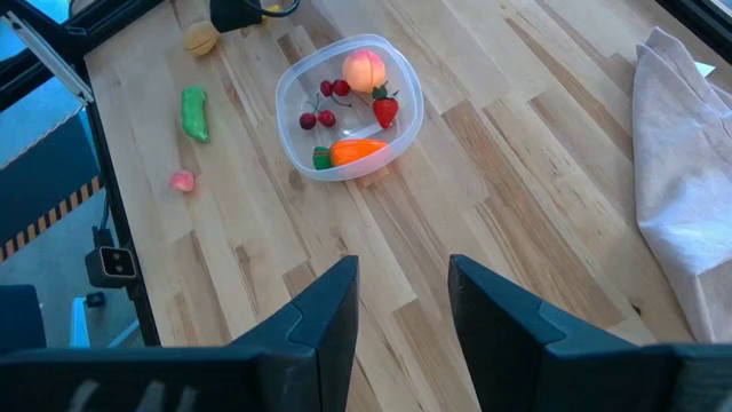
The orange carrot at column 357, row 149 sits 43.9 centimeters from the camera.
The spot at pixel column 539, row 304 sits 7.3 centimeters from the camera.
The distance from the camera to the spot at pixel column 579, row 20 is 45.3 centimeters.
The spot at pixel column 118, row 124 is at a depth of 59.3 centimeters.
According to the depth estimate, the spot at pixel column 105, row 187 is 56.1 centimeters from the camera.
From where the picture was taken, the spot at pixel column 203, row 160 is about 53.1 centimeters away.
